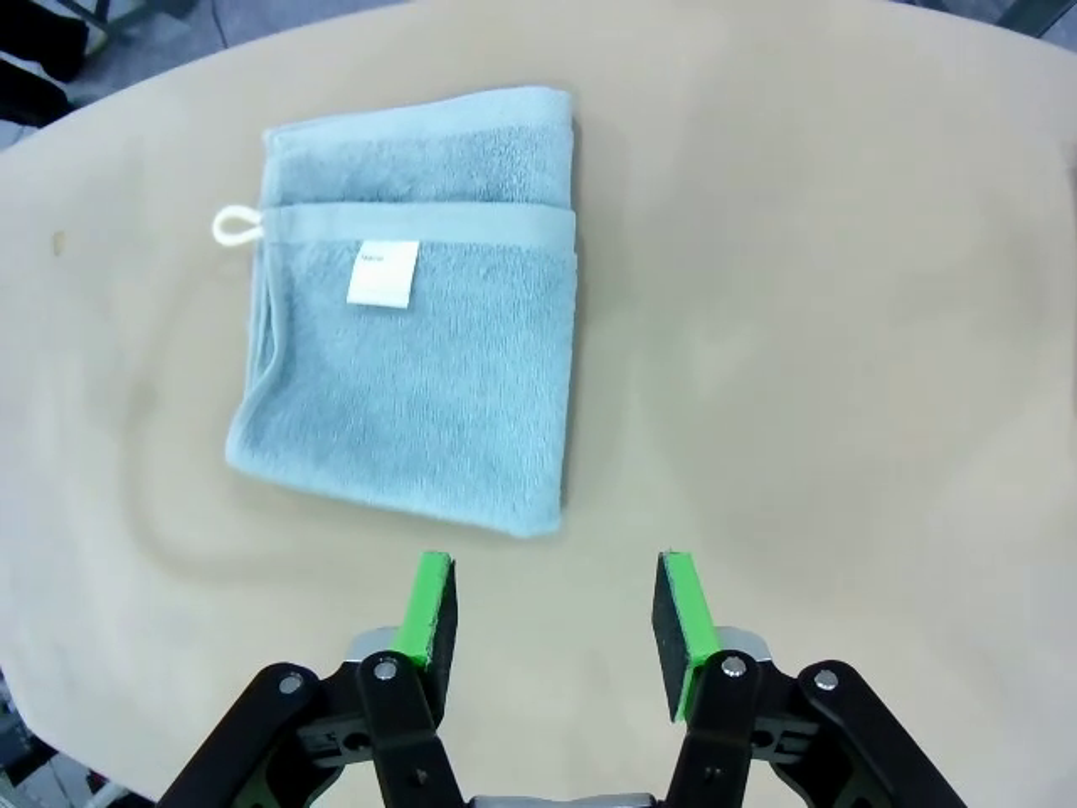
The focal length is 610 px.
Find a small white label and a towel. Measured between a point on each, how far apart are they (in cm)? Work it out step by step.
Small white label: at (382, 268), depth: about 28.6 cm
Towel: at (424, 408), depth: about 29.2 cm
Gap in the image plane: about 7.2 cm
Depth gap = 29.2 - 28.6 = 0.6 cm
Straight-line distance = sqrt(gap in the image plane^2 + depth gap^2) = sqrt(7.2^2 + 0.6^2) = 7.2 cm
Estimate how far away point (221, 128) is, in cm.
30.0
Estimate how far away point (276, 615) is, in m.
0.344
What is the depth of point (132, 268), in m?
0.325
